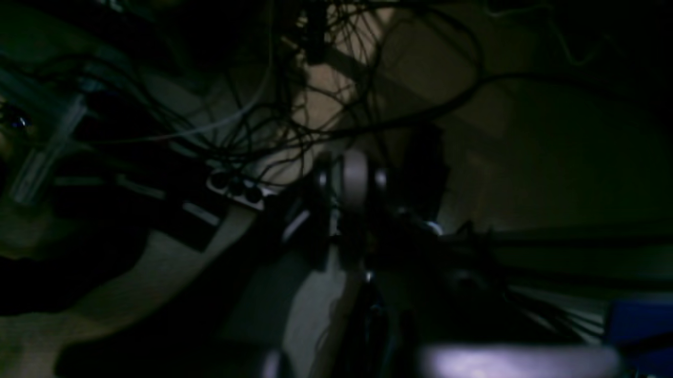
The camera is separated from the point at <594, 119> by 11.5 inches.
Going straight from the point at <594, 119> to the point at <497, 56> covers 4.9 inches.
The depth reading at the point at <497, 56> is 11.1 inches.
